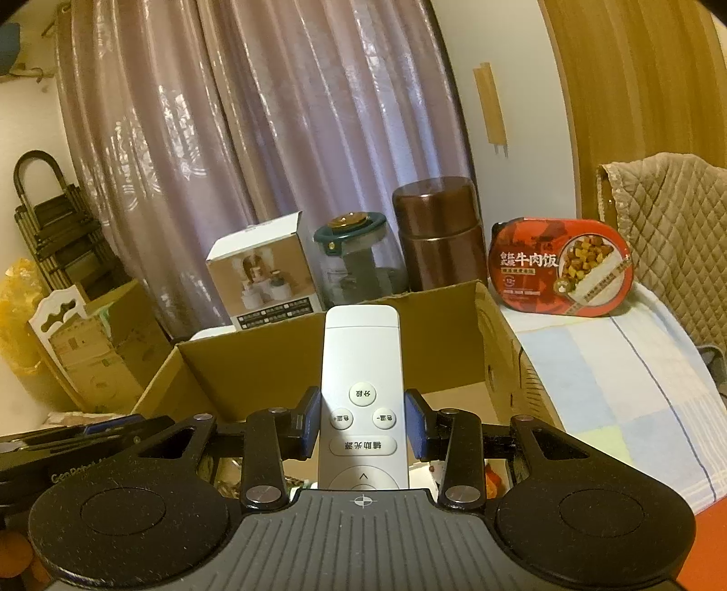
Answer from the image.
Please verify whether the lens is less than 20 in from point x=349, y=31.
No
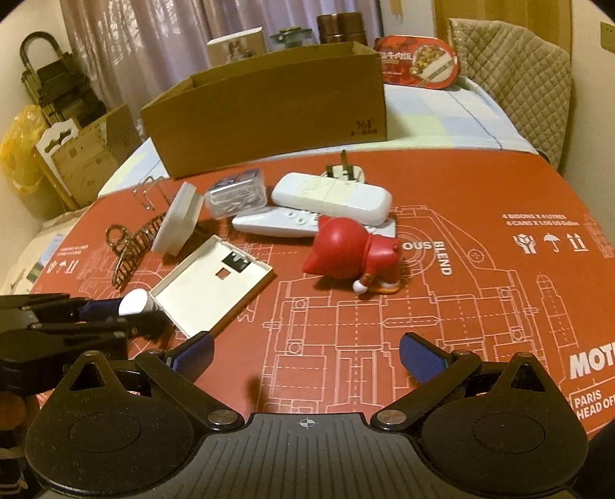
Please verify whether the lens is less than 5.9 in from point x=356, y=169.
No
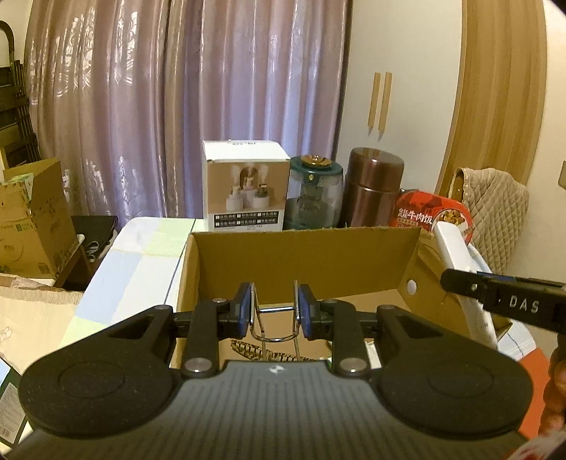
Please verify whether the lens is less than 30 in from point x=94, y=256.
No
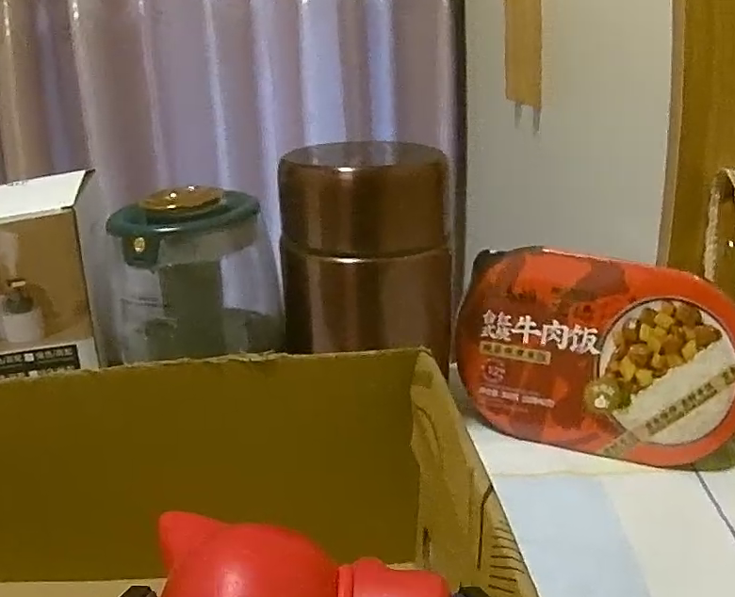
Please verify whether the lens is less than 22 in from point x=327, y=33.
No
